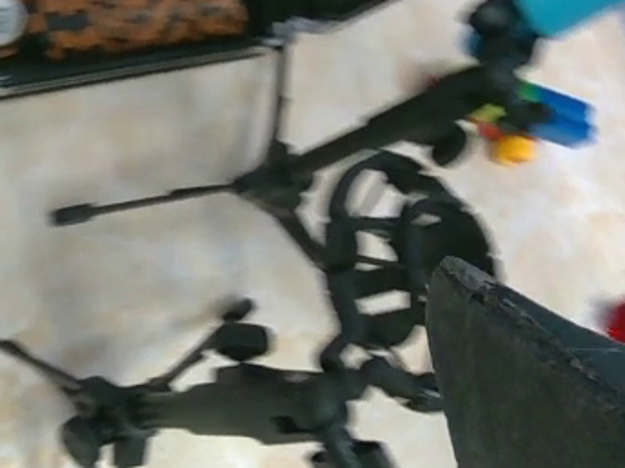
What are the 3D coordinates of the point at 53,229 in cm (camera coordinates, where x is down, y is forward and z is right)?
(-0.2, 39.3, -13.4)

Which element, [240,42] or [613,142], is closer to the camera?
[240,42]

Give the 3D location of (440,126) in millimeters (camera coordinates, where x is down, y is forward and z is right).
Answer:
(-48, 352, 54)

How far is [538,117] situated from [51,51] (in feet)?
0.762

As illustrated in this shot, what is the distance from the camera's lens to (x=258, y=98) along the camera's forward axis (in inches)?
19.52

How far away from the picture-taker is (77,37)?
382mm

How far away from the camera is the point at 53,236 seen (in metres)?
0.393

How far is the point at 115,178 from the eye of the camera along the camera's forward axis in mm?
421

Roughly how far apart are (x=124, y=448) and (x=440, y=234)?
160 mm

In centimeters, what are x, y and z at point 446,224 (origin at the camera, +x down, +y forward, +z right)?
(-0.4, 29.7, 4.7)

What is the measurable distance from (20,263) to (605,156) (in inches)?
20.58

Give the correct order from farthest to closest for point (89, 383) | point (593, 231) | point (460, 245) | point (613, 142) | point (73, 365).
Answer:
1. point (613, 142)
2. point (593, 231)
3. point (73, 365)
4. point (89, 383)
5. point (460, 245)

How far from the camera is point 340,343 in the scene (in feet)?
0.858

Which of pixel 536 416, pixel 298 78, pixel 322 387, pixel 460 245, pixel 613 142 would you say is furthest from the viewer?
pixel 613 142

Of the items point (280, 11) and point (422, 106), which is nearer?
point (422, 106)

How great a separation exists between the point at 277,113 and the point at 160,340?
0.508ft

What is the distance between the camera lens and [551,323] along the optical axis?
0.376ft

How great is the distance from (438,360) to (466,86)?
204 millimetres

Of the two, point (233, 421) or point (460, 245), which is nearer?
point (233, 421)

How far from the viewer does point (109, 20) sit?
15.46 inches

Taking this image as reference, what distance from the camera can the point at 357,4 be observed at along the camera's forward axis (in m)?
0.468

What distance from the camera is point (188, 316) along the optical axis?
1.421 ft

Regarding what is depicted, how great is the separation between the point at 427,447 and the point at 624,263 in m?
0.275
